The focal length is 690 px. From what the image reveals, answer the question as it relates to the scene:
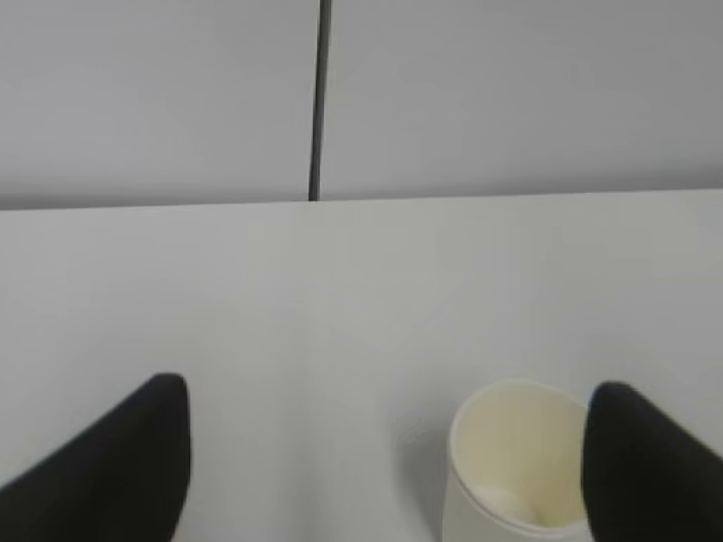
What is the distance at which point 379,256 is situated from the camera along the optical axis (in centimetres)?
51.0

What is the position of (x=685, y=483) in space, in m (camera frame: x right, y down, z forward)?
(0.040, 0.026, 0.087)

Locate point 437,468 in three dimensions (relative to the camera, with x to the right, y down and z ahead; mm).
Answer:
(41, 107, 384)

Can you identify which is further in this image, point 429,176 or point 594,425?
point 429,176

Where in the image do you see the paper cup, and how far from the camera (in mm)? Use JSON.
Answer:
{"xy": [516, 482], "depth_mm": 369}

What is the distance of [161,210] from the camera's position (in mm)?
530

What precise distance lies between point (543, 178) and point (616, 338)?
7.28 inches

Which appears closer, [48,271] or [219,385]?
[219,385]

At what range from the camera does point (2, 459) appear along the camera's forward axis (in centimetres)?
37.0

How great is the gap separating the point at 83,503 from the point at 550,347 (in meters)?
0.41

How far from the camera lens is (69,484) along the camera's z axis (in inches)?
3.36

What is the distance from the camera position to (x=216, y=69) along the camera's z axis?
47.8 cm

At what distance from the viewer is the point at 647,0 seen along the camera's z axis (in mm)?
497

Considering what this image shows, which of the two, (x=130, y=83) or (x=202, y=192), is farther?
(x=202, y=192)

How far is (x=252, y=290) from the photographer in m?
0.47

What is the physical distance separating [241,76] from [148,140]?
8.5 centimetres

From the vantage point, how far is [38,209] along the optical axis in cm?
54.0

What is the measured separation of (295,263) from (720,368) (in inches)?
11.54
